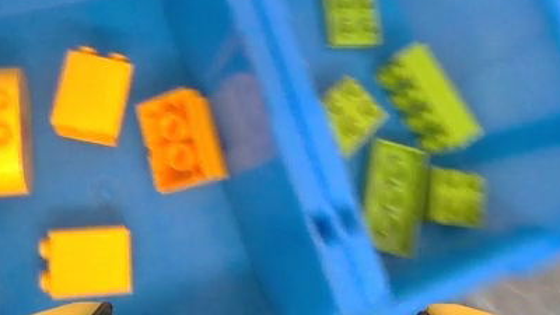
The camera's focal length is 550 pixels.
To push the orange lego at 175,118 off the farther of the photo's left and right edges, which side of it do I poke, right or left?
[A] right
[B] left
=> [B] left
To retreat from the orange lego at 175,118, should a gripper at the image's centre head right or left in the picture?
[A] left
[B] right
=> [B] right
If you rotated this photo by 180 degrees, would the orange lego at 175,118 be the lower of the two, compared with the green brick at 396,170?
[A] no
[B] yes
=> [B] yes
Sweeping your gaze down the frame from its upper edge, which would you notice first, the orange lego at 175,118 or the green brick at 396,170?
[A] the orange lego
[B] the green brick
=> [A] the orange lego
